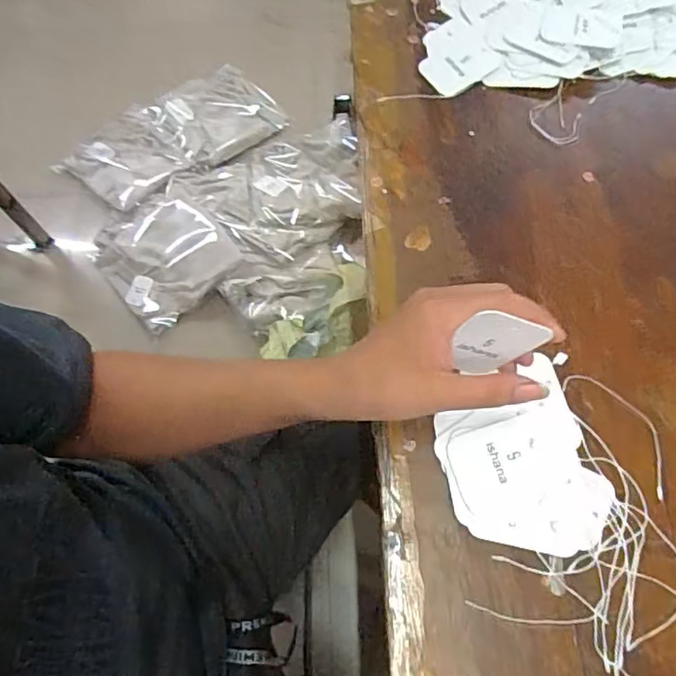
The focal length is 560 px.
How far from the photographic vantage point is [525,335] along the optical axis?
31.4cm

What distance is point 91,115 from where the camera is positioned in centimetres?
184.5

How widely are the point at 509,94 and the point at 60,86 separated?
1768mm

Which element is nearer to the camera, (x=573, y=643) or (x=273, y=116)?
(x=573, y=643)

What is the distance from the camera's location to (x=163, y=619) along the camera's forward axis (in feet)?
1.288

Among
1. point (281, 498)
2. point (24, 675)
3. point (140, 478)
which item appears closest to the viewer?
point (24, 675)

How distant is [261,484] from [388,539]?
22.0cm

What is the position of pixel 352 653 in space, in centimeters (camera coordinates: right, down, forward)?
(2.6, 56.2, 99.2)

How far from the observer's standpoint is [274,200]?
1233mm

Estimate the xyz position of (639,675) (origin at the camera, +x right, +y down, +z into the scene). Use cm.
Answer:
(18.0, 20.2, 33.4)

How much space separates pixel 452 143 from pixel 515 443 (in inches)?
10.99

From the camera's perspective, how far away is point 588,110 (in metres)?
0.510

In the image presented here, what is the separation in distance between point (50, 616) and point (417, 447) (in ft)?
0.796

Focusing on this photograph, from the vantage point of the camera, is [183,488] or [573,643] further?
[183,488]

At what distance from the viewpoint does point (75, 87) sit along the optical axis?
181.3 cm

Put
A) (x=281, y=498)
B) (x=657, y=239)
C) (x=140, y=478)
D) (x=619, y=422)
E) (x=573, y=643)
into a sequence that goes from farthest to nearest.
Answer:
(x=281, y=498) > (x=140, y=478) > (x=657, y=239) > (x=619, y=422) > (x=573, y=643)

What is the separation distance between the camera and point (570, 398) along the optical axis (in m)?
0.401

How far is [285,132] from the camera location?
135.8 centimetres

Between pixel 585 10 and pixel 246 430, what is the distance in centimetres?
49.4

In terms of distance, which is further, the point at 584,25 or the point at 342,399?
the point at 584,25

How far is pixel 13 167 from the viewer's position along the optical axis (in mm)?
1848

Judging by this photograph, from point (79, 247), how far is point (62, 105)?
0.818 metres

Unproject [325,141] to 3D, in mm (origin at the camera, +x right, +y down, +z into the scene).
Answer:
(-27, -447, 1268)
